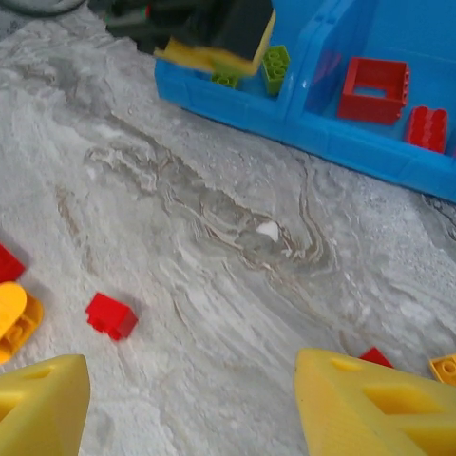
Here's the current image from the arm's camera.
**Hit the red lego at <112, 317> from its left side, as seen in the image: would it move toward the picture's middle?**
yes

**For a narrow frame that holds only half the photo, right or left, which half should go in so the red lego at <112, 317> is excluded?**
right

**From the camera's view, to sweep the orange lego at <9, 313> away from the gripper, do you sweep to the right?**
no

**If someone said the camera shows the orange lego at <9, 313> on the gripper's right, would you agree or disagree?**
disagree

